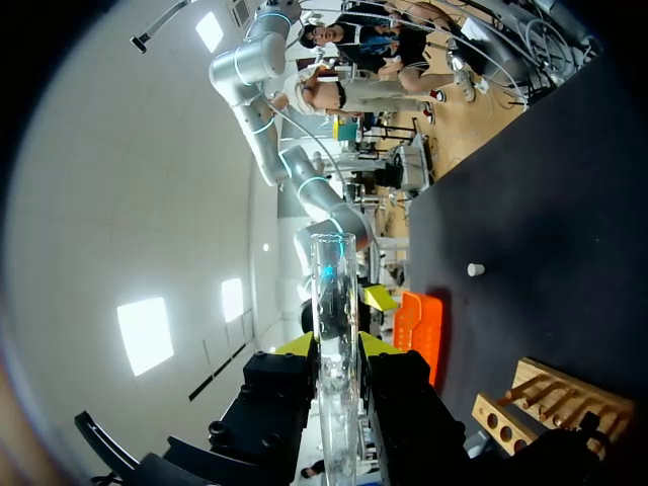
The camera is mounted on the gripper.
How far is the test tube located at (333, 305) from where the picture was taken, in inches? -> About 3.8 in
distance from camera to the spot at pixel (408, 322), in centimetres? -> About 59.4 cm
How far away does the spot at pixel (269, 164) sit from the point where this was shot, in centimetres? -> About 64.8 cm
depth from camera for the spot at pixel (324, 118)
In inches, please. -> About 210.2 in
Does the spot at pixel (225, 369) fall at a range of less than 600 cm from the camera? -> Yes
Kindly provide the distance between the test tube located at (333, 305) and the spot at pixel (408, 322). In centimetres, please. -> About 57.4 cm
